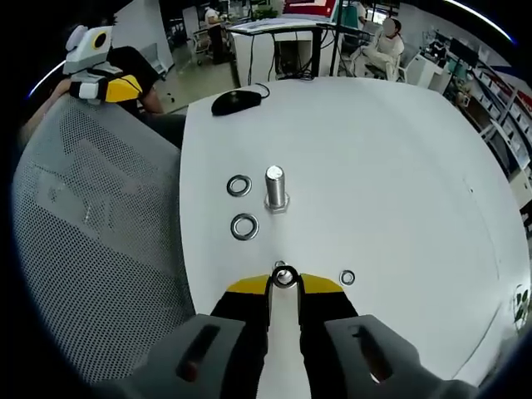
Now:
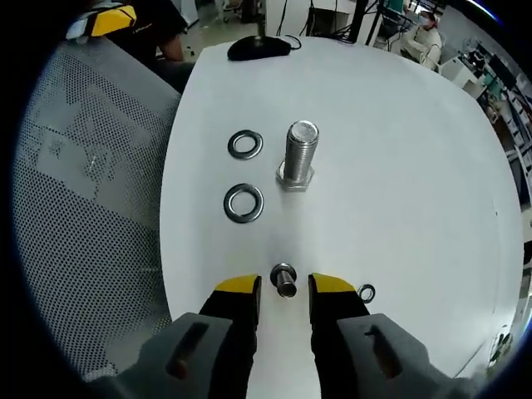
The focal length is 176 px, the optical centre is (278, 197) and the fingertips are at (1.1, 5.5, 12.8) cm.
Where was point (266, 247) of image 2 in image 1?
[264, 255]
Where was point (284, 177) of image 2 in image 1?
[269, 204]
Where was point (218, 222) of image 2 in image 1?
[228, 242]
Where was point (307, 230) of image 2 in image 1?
[292, 238]
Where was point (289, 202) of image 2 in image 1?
[276, 221]
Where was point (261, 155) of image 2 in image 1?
[251, 192]
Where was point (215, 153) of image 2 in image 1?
[218, 194]
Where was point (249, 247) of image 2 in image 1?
[253, 256]
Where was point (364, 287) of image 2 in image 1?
[344, 272]
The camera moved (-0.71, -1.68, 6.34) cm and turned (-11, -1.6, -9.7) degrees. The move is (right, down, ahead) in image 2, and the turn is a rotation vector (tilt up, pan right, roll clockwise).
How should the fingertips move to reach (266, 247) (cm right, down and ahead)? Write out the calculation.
Same point in image 1: (264, 255)
Lens distortion: small
Corrected for the turn = (264, 255) rotated by (11, 1.6, 9.7) degrees = (263, 217)
Shift in y = 217 - 247 = -30 px
Pixels from centre = 217 - 197 = 20 px
Depth = (focal length * move down - pixels from centre * move ahead) / shift = (176 * (-1.68) - 20 * 6.34) / (-30) = (-295.68 - 126.8) / (-30) = -422.48 / (-30) = 14.1 cm
Right of the camera = (x - centre x) * depth / focal length = (266 - 278) * 14.1 / 176 = -1.0 cm
Down from the camera = (y - centre y) * depth / focal length = (247 - 197) * 14.1 / 176 = 4.0 cm
Offset = (right, down, depth) - fingertips = (-1.0, 4.0, 14.1) - (1.1, 5.5, 12.8) = (-2.1, -1.5, 1.3) cm
Would closing now pinch that exact spot? maybe
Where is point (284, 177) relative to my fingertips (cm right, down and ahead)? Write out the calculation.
Same point in image 1: (269, 204)
Lens distortion: small
Corrected for the turn = (269, 204) rotated by (11, 1.6, 9.7) degrees = (276, 169)
Shift in x = 276 - 284 = -8 px, too small to triangulate
Estimated depth ~ 14.9 cm
Right of the camera = (x - centre x) * depth / focal length = (284 - 278) * 14.9 / 176 = 0.5 cm
Down from the camera = (y - centre y) * depth / focal length = (177 - 197) * 14.9 / 176 = -1.7 cm
Offset = (right, down, depth) - fingertips = (0.5, -1.7, 14.9) - (1.1, 5.5, 12.8) = (-0.6, -7.2, 2.1) cm
Would closing now pinch that exact spot? no
